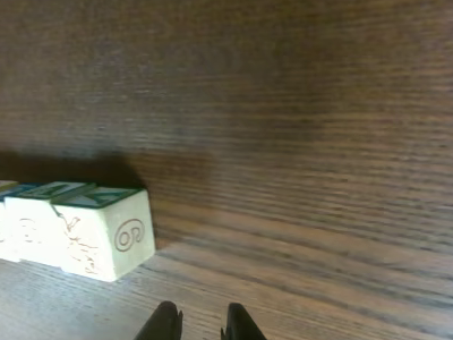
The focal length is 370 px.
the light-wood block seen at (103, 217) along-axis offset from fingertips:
0.048m.
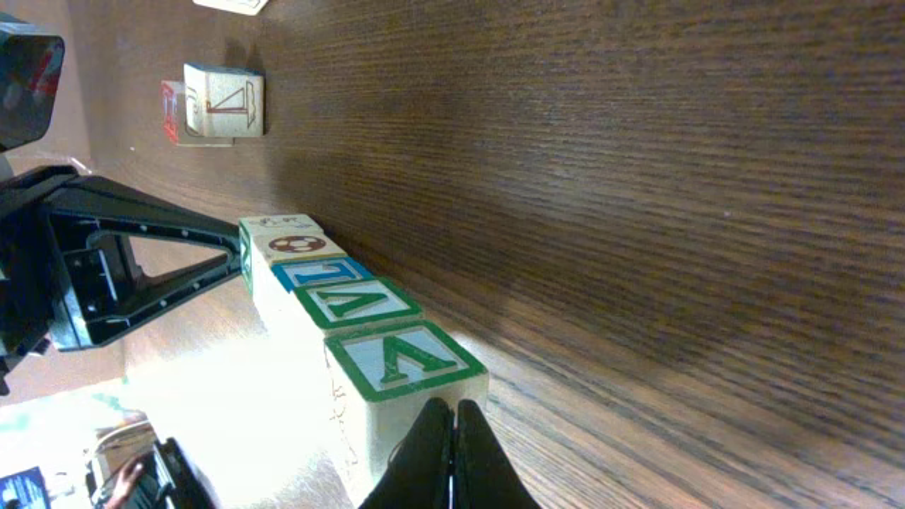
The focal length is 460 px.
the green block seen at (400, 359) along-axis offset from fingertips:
0.015m.
